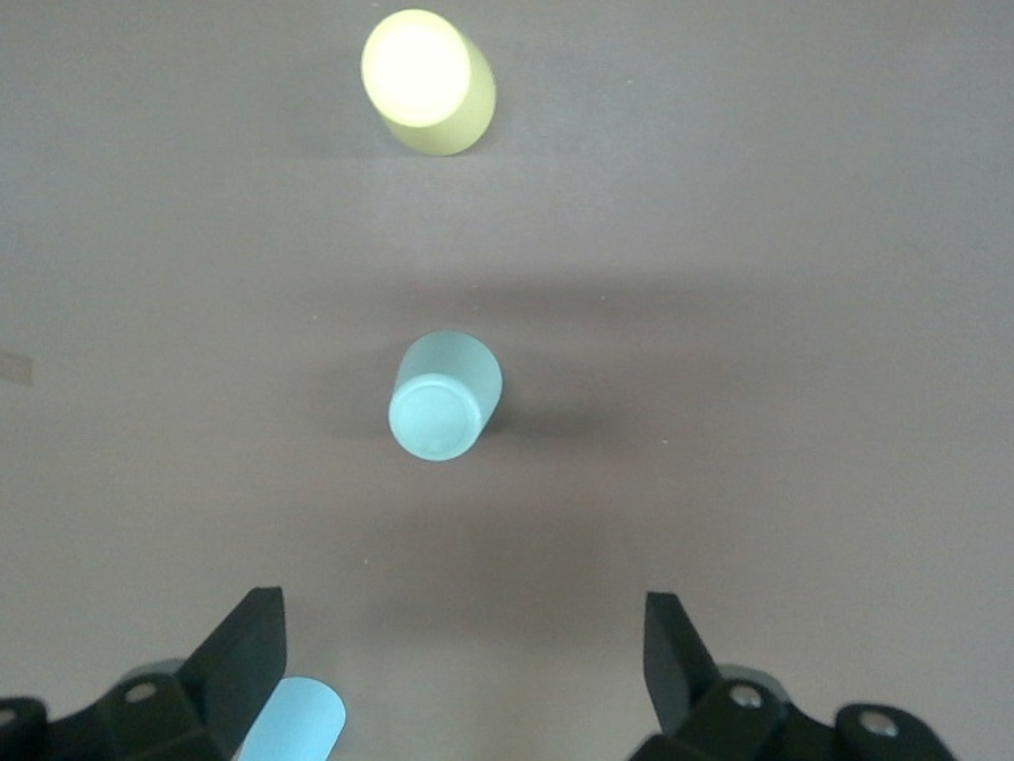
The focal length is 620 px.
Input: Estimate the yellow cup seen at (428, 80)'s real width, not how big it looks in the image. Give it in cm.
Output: I'd say 5.9 cm.
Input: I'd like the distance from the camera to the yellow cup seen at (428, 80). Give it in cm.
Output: Approximately 31.8 cm.
